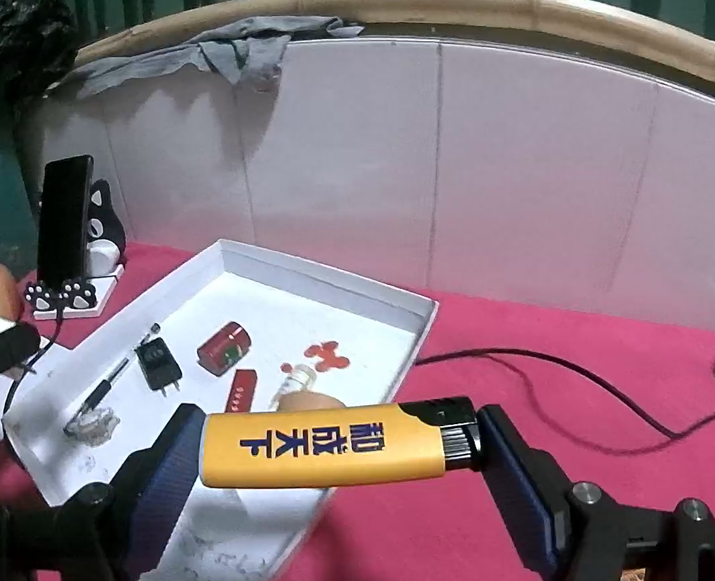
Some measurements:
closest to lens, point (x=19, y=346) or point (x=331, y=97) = point (x=19, y=346)
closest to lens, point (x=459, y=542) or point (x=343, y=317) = point (x=459, y=542)
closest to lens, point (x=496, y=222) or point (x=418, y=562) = point (x=418, y=562)
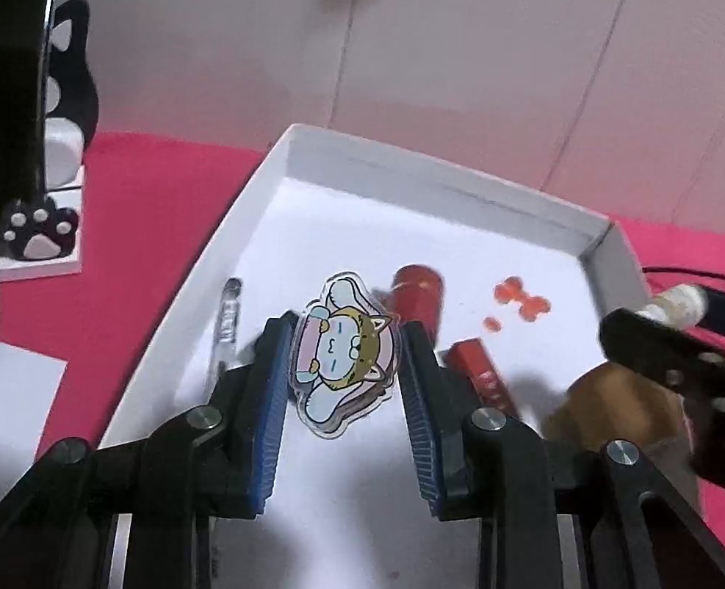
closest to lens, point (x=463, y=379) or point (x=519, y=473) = point (x=519, y=473)
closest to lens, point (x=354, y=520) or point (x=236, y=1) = point (x=354, y=520)
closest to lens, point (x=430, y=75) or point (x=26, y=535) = point (x=26, y=535)
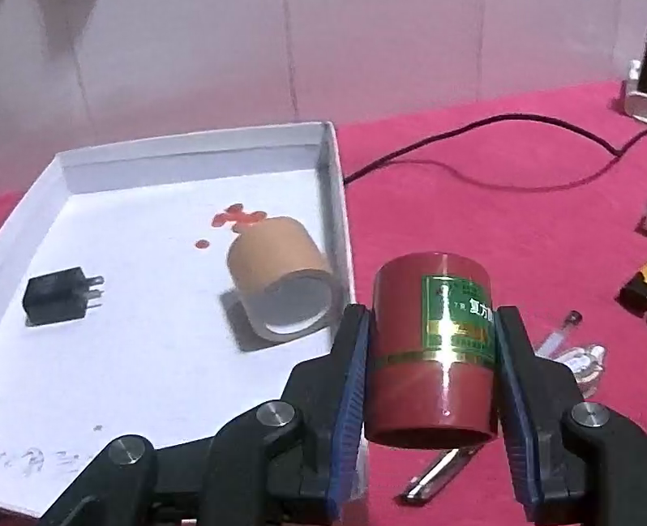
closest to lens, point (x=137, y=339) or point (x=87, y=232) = point (x=137, y=339)
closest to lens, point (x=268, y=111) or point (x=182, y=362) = point (x=182, y=362)
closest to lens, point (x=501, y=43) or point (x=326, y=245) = point (x=326, y=245)
